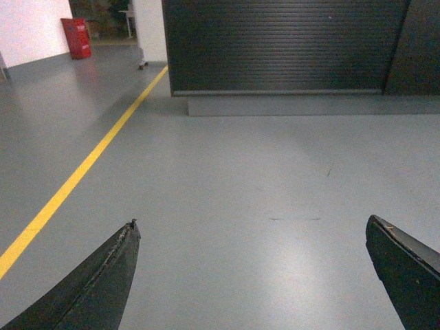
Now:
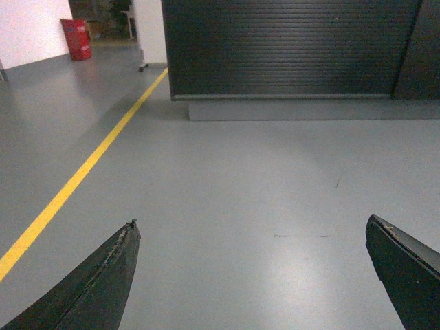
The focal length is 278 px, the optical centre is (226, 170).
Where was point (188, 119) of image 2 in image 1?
[188, 114]
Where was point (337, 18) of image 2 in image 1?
[330, 17]
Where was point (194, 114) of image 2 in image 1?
[194, 110]
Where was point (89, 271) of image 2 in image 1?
on the gripper
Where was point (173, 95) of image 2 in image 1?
[173, 92]
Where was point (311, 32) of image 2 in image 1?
[305, 30]
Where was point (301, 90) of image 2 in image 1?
[297, 86]
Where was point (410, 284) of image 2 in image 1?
on the gripper
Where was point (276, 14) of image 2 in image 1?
[272, 12]
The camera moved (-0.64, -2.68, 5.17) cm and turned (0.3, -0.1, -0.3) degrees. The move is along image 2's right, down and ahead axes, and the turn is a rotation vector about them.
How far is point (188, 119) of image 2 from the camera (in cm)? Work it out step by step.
In image 1: (188, 114)
Lens distortion: small
With the camera's turn undone = (188, 114) rotated by (-0.3, 0.1, 0.3) degrees = (189, 115)
Disparity in y = 115 - 119 = -4 px, too small to triangulate
Estimated depth ≈ 181.3 cm
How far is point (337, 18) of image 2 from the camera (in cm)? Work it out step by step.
In image 1: (330, 17)
Lens distortion: small
With the camera's turn undone = (330, 17) rotated by (-0.3, 0.1, 0.3) degrees = (331, 19)
Disparity in x = 331 - 337 = -6 px, too small to triangulate
Estimated depth ≈ 142.4 cm
